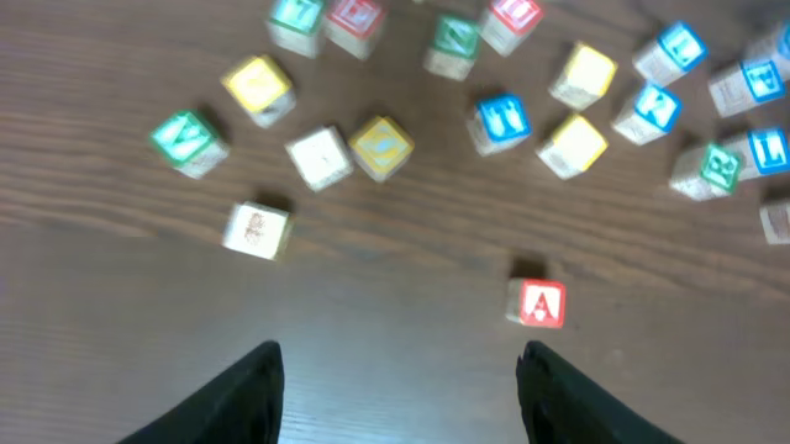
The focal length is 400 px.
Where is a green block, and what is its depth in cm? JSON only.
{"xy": [457, 38], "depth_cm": 28.9}
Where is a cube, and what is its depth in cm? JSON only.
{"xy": [185, 139], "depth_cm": 26.1}
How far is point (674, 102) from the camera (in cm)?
29.9
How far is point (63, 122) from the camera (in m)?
0.28
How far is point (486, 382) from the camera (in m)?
0.29
